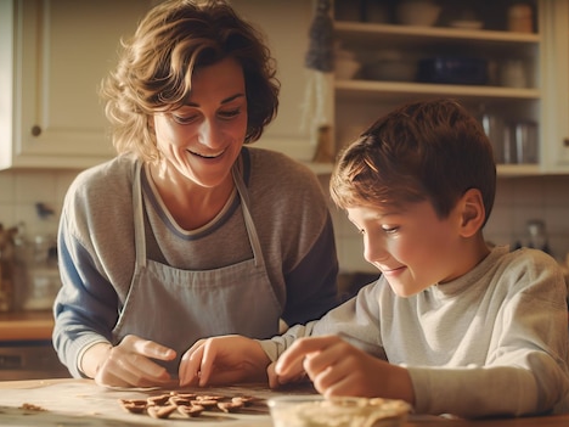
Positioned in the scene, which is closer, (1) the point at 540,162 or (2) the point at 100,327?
(2) the point at 100,327

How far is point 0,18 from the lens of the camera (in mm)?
3177

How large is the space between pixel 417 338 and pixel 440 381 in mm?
354

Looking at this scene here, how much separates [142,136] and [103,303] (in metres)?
0.33

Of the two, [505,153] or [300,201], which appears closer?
[300,201]

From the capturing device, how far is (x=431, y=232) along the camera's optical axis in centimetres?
139

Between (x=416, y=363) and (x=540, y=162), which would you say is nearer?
(x=416, y=363)

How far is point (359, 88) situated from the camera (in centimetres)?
347

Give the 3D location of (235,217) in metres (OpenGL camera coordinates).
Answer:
(-0.09, -0.01, -1.80)

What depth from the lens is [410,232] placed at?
1.38 m

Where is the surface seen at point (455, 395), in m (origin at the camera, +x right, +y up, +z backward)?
(0.20, -0.22, -1.12)

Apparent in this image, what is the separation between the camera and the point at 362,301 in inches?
62.1

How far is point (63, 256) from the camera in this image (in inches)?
69.9

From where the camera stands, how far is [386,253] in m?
1.38

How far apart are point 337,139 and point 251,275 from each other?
1808 mm

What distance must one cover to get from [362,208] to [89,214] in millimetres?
581

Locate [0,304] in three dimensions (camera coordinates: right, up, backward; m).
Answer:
(-1.00, -0.32, -3.29)

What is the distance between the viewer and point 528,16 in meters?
3.69

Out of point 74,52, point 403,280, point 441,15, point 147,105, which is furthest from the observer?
point 441,15

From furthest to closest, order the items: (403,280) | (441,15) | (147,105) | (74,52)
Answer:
1. (441,15)
2. (74,52)
3. (147,105)
4. (403,280)

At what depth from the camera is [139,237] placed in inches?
68.2

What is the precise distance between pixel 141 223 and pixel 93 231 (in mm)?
90

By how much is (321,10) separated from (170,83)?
71.0 inches
